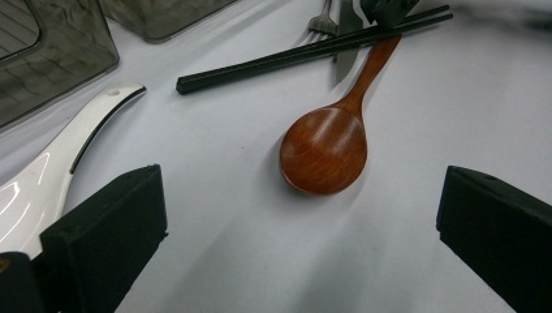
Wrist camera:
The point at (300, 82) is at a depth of 7.4 inches.
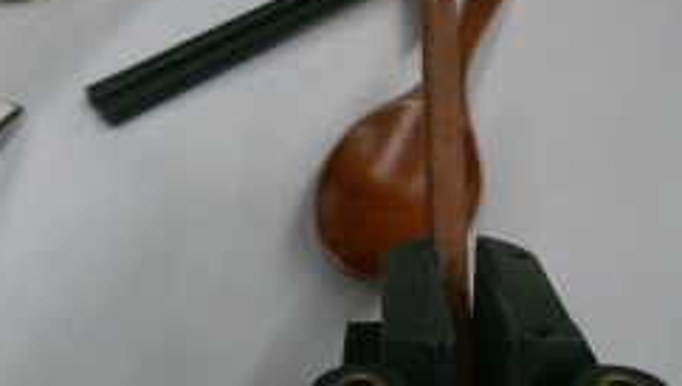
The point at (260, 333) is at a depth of 5.9 inches.
